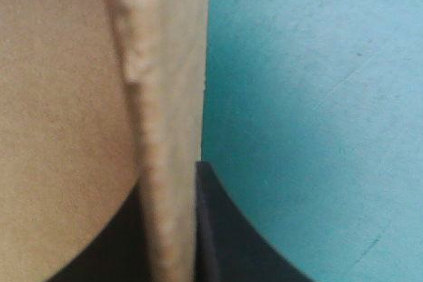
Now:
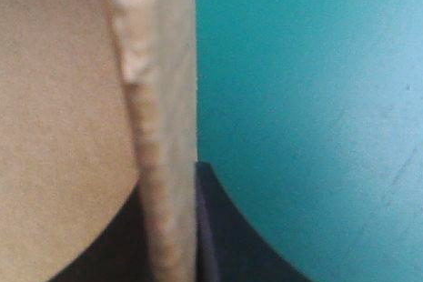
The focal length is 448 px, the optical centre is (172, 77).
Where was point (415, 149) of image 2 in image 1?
out of view
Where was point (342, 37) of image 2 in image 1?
out of view
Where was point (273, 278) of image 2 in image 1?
on the gripper
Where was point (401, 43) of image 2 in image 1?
out of view
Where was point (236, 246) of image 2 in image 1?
on the gripper
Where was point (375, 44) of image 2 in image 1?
out of view
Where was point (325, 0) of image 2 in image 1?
out of view
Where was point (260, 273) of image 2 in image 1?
on the gripper
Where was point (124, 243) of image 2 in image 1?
on the gripper
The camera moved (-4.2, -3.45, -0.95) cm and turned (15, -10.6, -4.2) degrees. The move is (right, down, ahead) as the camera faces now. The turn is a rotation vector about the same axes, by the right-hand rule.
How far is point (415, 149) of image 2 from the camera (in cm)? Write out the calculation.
In image 1: out of view, so can't triangulate
Estimated depth ≈ 26.6 cm
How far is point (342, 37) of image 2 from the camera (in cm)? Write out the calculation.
In image 1: out of view, so can't triangulate
Estimated depth ≈ 30.0 cm
